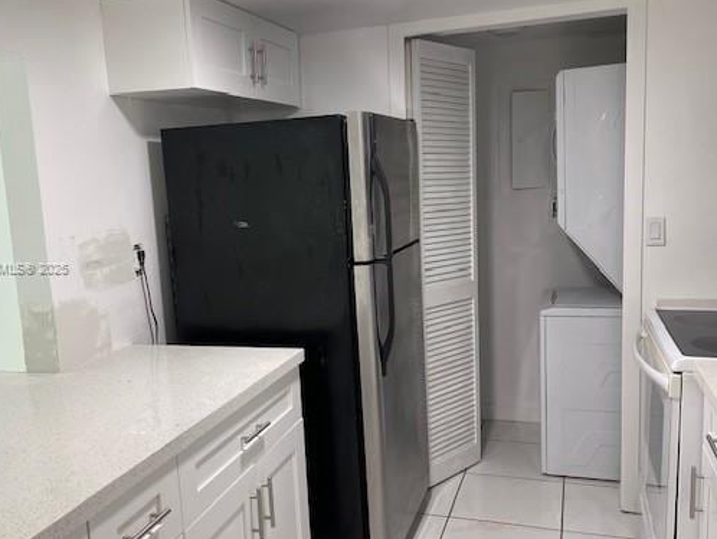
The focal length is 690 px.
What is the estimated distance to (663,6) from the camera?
2567 millimetres

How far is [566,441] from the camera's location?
10.4ft

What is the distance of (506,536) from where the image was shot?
2705mm

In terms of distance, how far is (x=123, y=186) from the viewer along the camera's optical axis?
7.59 ft

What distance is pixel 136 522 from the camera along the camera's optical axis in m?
1.36

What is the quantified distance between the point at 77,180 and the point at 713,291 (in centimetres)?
228

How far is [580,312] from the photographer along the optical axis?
3.04 metres

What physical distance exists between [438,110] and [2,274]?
183cm

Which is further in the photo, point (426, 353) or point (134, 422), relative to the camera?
point (426, 353)

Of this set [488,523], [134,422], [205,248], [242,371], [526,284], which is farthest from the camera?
[526,284]

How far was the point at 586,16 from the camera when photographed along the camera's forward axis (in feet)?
8.80

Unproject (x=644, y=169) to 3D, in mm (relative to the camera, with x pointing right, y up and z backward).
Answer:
(1074, 377, -2652)

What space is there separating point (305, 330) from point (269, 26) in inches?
47.7

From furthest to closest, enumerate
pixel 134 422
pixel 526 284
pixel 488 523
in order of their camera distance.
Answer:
pixel 526 284 → pixel 488 523 → pixel 134 422

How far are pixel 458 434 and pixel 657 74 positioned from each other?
1.74 meters

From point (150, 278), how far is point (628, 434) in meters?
1.97

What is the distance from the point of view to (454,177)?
3055mm

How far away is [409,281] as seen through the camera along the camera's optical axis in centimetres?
264

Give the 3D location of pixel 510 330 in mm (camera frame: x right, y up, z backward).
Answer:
(831, -336, -3827)

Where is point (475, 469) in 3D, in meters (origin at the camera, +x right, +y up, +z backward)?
(0.56, -0.95, -3.31)

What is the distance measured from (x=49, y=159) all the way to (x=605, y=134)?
2.13 metres

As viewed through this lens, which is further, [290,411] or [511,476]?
[511,476]

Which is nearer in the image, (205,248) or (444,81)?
(205,248)
